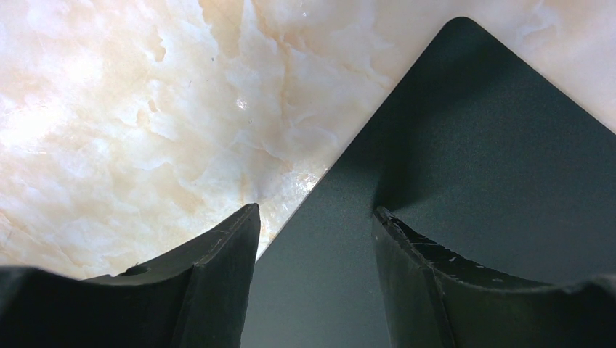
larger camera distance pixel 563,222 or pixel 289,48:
Pixel 563,222
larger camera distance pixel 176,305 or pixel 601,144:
Pixel 601,144
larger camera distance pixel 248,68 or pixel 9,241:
Pixel 9,241
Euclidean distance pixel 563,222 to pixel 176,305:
167 mm
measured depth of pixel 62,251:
193 mm
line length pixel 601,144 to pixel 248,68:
144 mm
